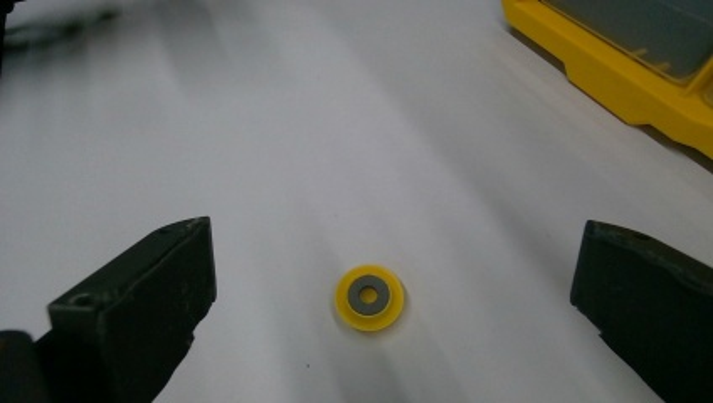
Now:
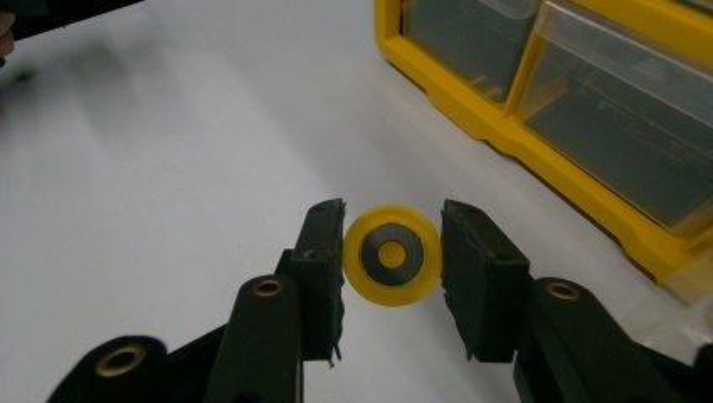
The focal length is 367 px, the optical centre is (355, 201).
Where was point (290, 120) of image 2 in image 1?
[395, 82]
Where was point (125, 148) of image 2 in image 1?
[207, 95]
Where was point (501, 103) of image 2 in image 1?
[683, 77]
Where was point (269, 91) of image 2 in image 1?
[371, 51]
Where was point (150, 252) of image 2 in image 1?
[230, 209]
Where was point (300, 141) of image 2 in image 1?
[408, 106]
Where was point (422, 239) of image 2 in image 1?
moved
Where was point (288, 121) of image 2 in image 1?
[393, 84]
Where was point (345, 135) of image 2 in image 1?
[463, 104]
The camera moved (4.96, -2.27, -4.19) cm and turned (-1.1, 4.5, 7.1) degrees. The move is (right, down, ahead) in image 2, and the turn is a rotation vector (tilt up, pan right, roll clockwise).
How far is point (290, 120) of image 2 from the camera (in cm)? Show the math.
Same point in image 1: (395, 82)
Lens distortion: small
Corrected for the turn = (395, 82) rotated by (1.1, -4.5, -7.1) degrees = (351, 72)
Shift in x = 351 - 290 = 61 px
Pixels from centre = 351 - 355 = -4 px
Depth = (focal length · move right - pixels from centre · move ahead) / shift = (367 · 4.96 - (-4) · (-4.19)) / 61 = (1820.32 - 16.76) / 61 = 1803.56 / 61 = 29.6 cm
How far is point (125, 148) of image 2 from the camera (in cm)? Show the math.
Same point in image 1: (207, 95)
Lens distortion: small
Corrected for the turn = (207, 95) rotated by (1.1, -4.5, -7.1) degrees = (158, 105)
Shift in y = 105 - 148 = -43 px
Pixels from centre = 105 - 201 = -96 px
Depth = (focal length · move down - pixels from centre · move ahead) / shift = (367 · (-2.27) - (-96) · (-4.19)) / (-43) = (-833.09 - 402.24) / (-43) = -1235.33 / (-43) = 28.7 cm
